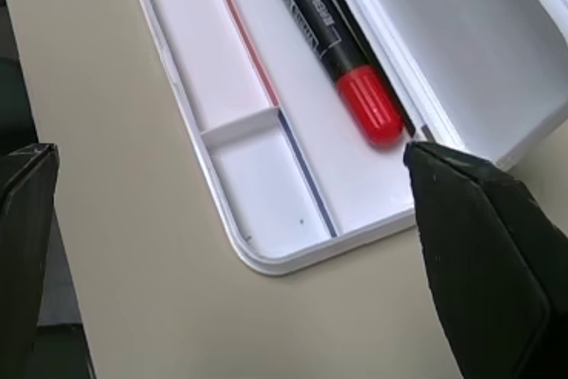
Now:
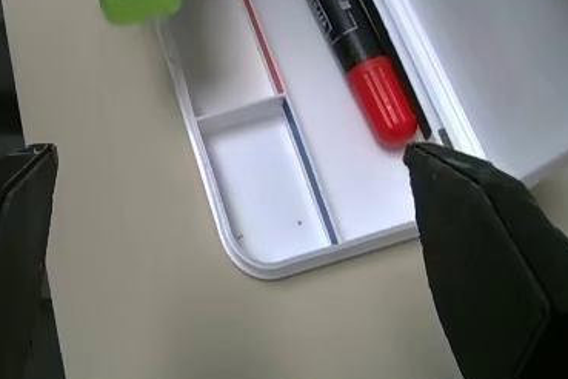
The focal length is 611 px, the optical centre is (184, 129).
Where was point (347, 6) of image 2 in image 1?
[330, 22]
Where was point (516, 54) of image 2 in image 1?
[480, 52]
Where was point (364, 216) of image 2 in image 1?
[360, 209]
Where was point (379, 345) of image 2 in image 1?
[382, 328]
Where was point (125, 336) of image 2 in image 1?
[148, 335]
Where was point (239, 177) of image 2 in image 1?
[243, 184]
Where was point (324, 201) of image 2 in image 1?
[321, 199]
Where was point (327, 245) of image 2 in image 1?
[328, 238]
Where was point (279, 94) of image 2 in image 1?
[274, 106]
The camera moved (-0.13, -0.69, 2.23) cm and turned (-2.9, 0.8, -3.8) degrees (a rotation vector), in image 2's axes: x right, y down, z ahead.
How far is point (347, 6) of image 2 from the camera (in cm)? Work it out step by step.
Match in image 1: (330, 22)
Lens distortion: small
Without the rotation = (330, 22) rotated by (2.9, -0.8, 3.8) degrees = (330, 0)
Parallax in x = 330 - 347 = -17 px
Pixels from centre = 330 - 184 = 146 px
Depth = (focal length × move right - pixels from centre × move ahead) / parallax = (611 × (-0.13) - 146 × 2.23) / (-17) = (-79.43 - 325.58) / (-17) = -405.01 / (-17) = 23.8 cm
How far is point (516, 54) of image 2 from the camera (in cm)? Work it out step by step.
Match in image 1: (480, 52)
Lens distortion: small
Without the rotation = (480, 52) rotated by (2.9, -0.8, 3.8) degrees = (477, 41)
Parallax in x = 477 - 516 = -39 px
Pixels from centre = 477 - 184 = 293 px
Depth = (focal length × move right - pixels from centre × move ahead) / parallax = (611 × (-0.13) - 293 × 2.23) / (-39) = (-79.43 - 653.39) / (-39) = -732.82 / (-39) = 18.8 cm
